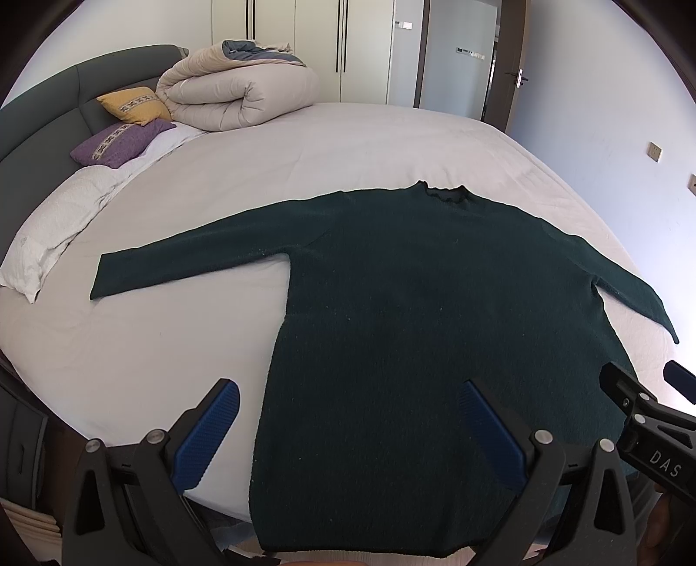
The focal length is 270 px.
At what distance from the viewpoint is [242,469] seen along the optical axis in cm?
17.3

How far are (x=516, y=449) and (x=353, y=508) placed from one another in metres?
0.14

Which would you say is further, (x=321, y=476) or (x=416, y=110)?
(x=416, y=110)

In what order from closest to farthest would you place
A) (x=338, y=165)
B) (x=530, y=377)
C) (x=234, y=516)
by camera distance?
(x=234, y=516) → (x=530, y=377) → (x=338, y=165)

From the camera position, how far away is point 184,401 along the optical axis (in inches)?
8.19

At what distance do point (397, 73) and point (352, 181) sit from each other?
213.0 cm

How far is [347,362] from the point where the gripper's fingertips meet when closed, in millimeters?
101

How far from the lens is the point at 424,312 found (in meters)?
0.27

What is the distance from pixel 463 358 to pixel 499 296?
109 mm

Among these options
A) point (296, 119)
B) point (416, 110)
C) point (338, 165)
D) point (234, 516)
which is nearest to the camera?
point (234, 516)

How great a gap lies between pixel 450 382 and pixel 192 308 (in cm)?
28.9

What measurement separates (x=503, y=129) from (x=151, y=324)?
255.3cm

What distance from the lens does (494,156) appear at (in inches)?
26.88

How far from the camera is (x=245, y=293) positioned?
11.78 inches

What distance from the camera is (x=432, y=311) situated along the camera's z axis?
0.27 metres

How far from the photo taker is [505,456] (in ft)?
0.22

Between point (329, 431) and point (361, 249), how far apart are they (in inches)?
8.88

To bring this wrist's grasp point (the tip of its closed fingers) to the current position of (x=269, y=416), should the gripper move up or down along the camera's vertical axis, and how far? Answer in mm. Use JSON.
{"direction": "down", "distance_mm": 57}

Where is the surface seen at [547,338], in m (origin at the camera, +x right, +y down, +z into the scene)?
(0.228, 0.044, 0.242)

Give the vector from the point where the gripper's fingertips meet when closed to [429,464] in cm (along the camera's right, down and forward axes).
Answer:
(6.1, 8.9, 3.8)

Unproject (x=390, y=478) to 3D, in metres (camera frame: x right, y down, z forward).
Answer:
(0.031, 0.129, 0.162)

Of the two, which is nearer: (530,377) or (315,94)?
(530,377)

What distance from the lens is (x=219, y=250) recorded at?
343 mm

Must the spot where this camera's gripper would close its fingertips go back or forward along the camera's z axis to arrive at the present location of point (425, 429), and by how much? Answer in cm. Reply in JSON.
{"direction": "forward", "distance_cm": 5.7}

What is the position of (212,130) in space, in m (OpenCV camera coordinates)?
(-0.585, -0.734, 0.878)

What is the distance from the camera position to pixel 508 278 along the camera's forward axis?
0.31 metres

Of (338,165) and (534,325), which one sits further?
(338,165)
